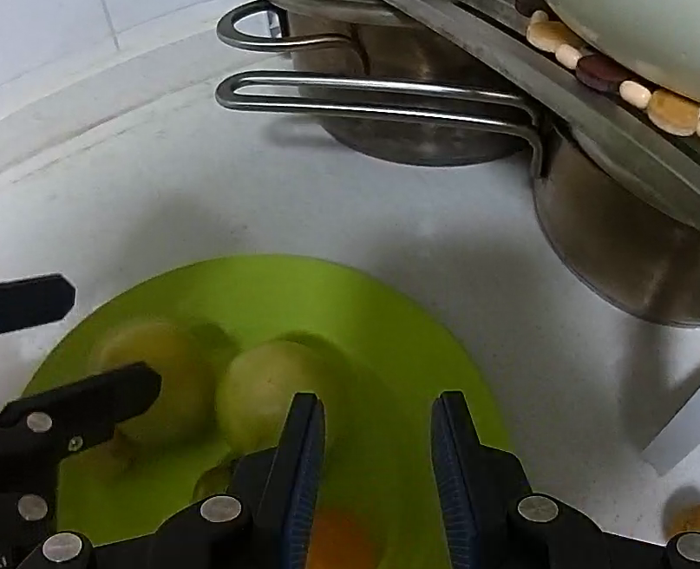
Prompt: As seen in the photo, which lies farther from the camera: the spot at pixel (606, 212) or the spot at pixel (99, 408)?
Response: the spot at pixel (606, 212)

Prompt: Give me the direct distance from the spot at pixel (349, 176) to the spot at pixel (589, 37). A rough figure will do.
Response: 195 millimetres

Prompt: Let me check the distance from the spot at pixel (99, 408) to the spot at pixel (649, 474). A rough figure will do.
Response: 205 millimetres

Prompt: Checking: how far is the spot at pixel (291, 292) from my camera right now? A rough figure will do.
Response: 245 millimetres

